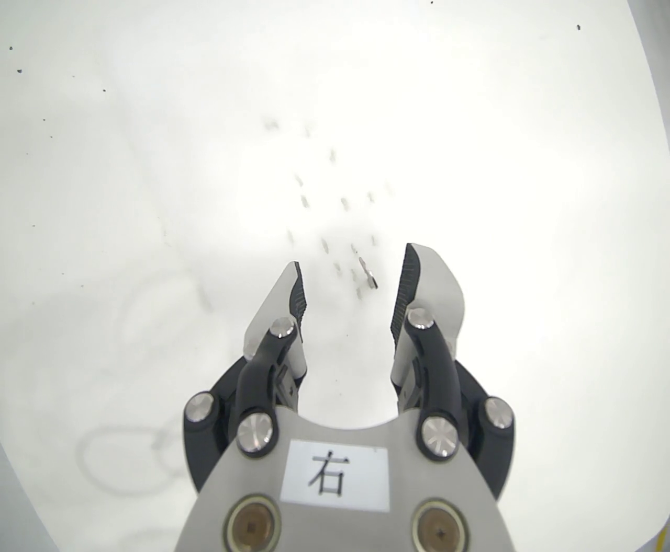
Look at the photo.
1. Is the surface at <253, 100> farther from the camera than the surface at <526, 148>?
no
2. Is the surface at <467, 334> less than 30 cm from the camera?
yes
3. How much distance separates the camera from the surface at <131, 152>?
14.1 cm
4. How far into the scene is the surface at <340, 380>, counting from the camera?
16.1 cm
